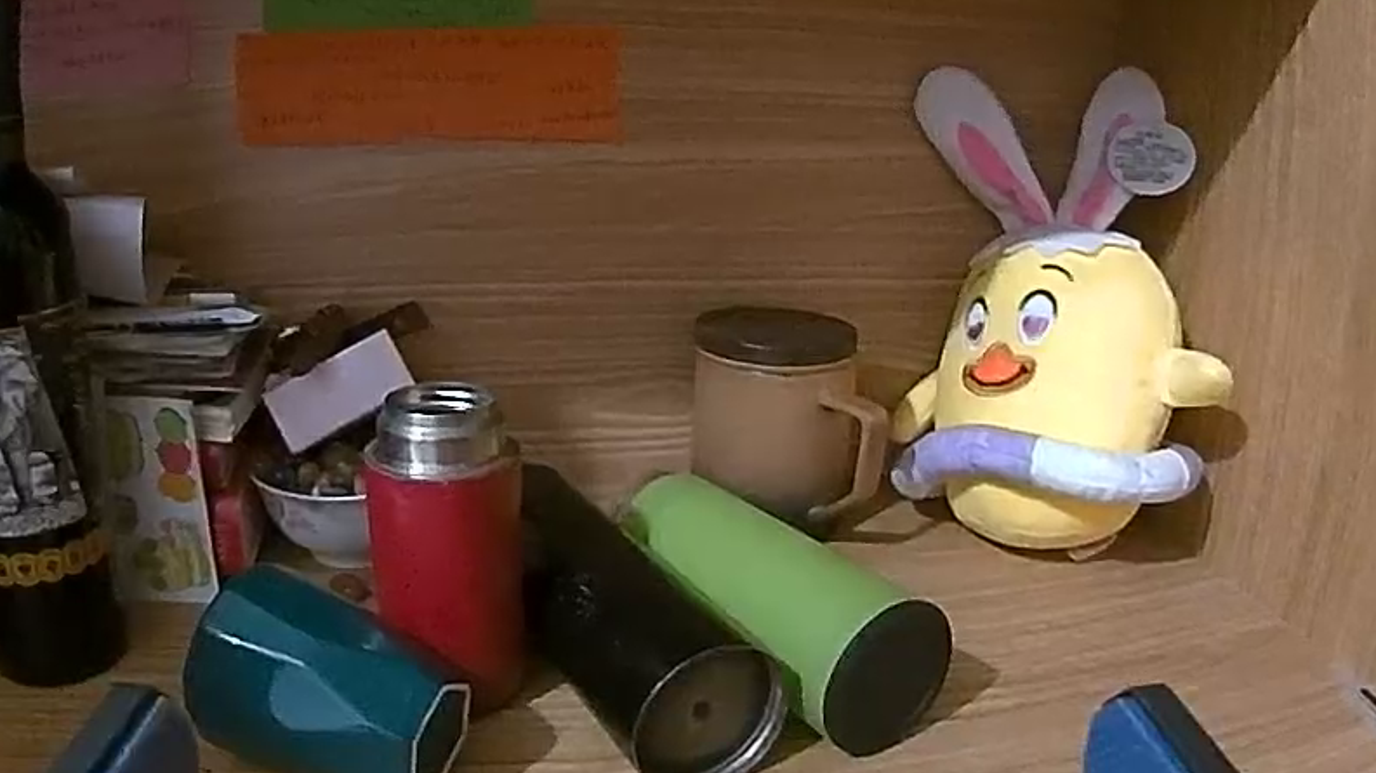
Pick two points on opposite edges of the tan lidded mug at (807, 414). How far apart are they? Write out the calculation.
Physical size ≈ 10.5 cm
Edges: (692, 413), (885, 416)
Apparent size = sqrt((885 - 692)^2 + (416 - 413)^2) = 193 px
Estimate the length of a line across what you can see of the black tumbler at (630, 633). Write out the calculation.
Physical size ≈ 5.7 cm
Edges: (578, 693), (676, 581)
Apparent size = sqrt((676 - 578)^2 + (693 - 581)^2) = 149 px
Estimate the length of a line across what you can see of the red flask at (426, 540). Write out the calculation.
Physical size ≈ 5.9 cm
Edges: (369, 542), (520, 538)
Apparent size = sqrt((520 - 369)^2 + (542 - 538)^2) = 151 px
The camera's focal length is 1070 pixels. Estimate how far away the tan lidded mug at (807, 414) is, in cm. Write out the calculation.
Depth = focal length * physical size / apparent size = 1070 * 10.5 / 193 = 58.2 cm
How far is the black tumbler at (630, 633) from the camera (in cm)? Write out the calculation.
Depth = focal length * physical size / apparent size = 1070 * 5.7 / 149 = 40.9 cm
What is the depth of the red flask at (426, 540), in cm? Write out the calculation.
Depth = focal length * physical size / apparent size = 1070 * 5.9 / 151 = 41.8 cm
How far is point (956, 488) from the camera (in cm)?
56.7
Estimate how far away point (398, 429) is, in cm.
39.3
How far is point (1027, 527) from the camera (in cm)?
54.2
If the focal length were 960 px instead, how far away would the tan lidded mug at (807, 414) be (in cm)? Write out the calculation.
Depth = focal length * physical size / apparent size = 960 * 10.5 / 193 = 52.2 cm
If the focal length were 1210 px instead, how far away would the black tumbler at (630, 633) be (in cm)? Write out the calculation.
Depth = focal length * physical size / apparent size = 1210 * 5.7 / 149 = 46.3 cm
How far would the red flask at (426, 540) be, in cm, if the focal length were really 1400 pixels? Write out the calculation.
Depth = focal length * physical size / apparent size = 1400 * 5.9 / 151 = 54.7 cm
